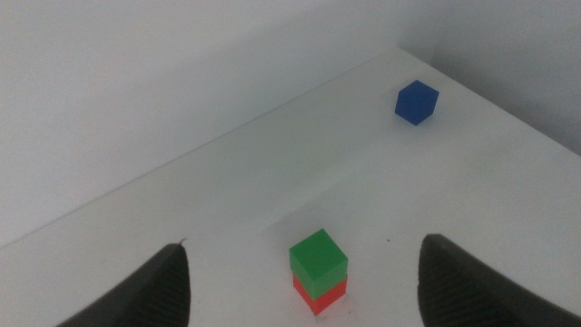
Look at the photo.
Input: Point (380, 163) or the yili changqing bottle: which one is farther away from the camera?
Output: Not visible
Input: Where in the image can you see a green cube?
Output: (318, 256)
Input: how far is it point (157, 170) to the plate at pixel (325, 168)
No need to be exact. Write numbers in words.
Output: No plate in view
